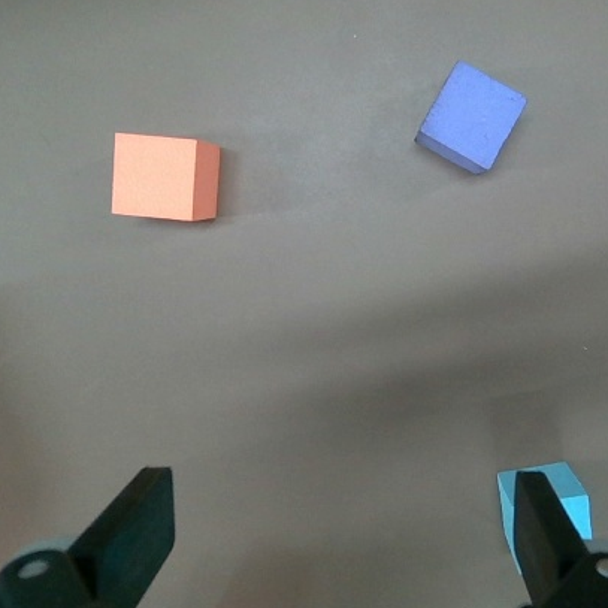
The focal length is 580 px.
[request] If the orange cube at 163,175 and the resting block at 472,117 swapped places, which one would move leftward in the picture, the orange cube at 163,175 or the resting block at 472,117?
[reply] the resting block
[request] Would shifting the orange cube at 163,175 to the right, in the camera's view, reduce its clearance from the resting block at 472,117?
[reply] yes
